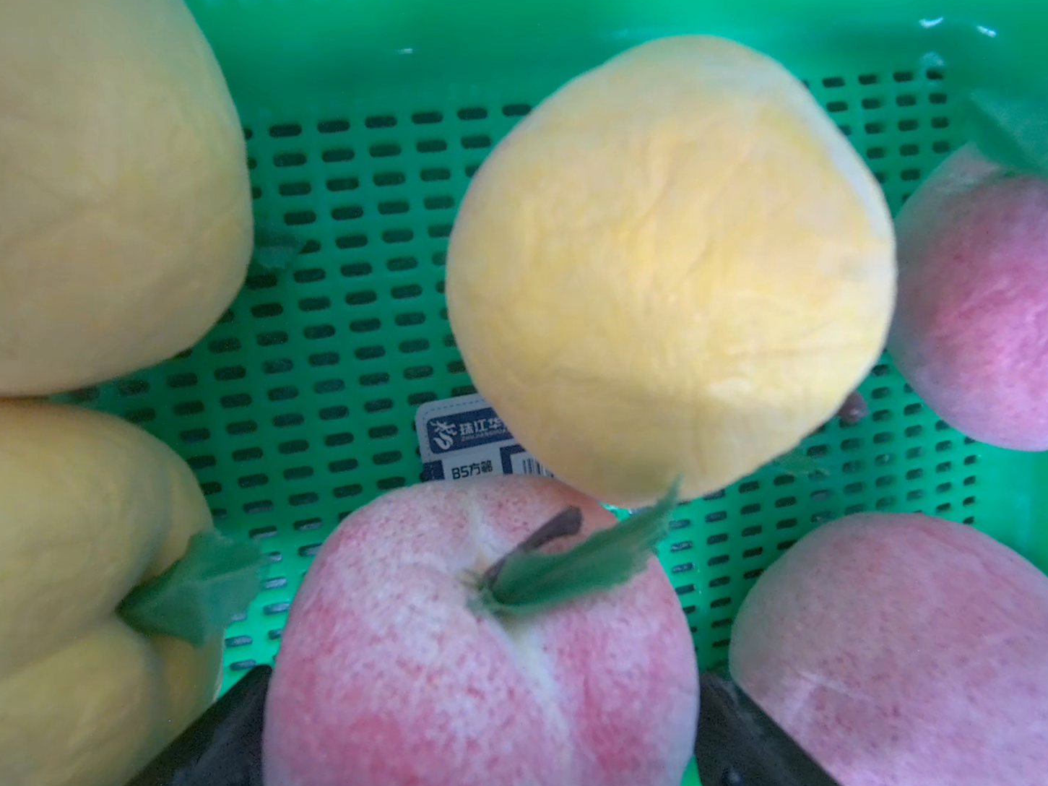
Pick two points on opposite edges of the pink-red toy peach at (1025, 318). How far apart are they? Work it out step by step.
True size ≈ 5.8 cm
Endpoints: (1025, 174), (1025, 450)
Size in the image = 450 - 174 = 276 px
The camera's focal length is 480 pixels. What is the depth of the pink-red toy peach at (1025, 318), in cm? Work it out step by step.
Distance from the camera = focal length * true size / size in the image = 480 * 5.8 / 276 = 10.1 cm
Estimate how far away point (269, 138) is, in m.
0.117
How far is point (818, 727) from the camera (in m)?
0.104
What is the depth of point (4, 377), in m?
0.068
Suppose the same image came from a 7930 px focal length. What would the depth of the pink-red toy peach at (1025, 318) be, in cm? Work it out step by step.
Distance from the camera = focal length * true size / size in the image = 7930 * 5.8 / 276 = 166.6 cm
